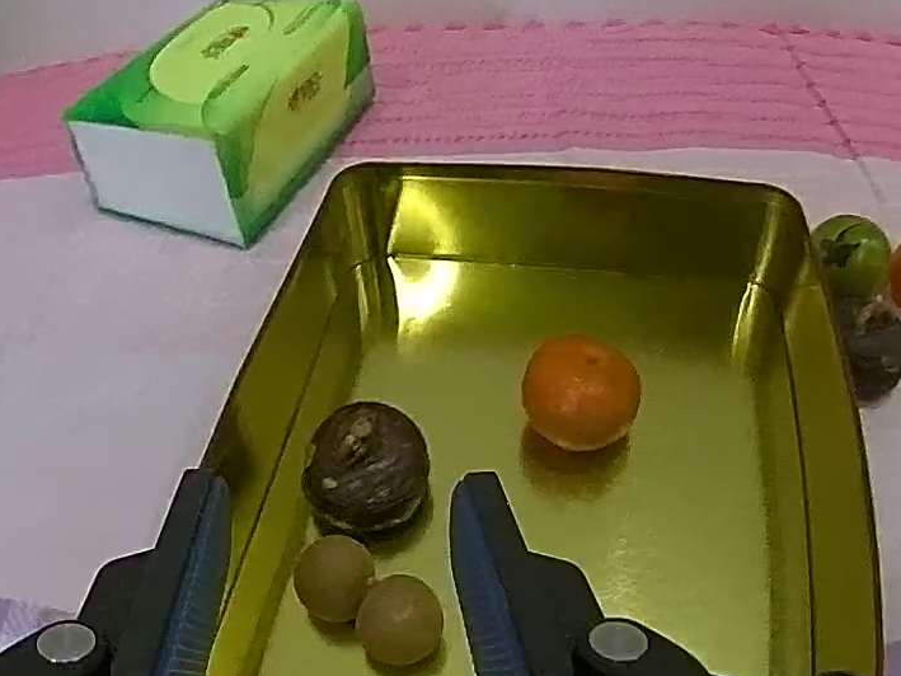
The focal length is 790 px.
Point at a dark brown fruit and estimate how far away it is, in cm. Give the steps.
Location: (366, 459)
Opposite edges: (309, 455), (427, 483)
Apparent span = √((427 − 309)² + (483 − 455)²) = 121 px
Real span ≈ 3.6 cm
Depth = focal length × real span / apparent span = 790 × 3.6 / 121 = 23.5 cm
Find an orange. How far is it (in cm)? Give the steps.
Location: (578, 390)
Opposite edges: (562, 448), (597, 341)
Apparent span = √((597 − 562)² + (448 − 341)²) = 113 px
Real span ≈ 3.5 cm
Depth = focal length × real span / apparent span = 790 × 3.5 / 113 = 24.5 cm
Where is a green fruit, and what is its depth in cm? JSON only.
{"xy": [853, 252], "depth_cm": 24.3}
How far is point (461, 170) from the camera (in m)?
0.284
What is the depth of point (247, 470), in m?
0.227
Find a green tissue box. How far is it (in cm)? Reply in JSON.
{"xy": [231, 108], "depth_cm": 31.8}
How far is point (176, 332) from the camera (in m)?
0.313
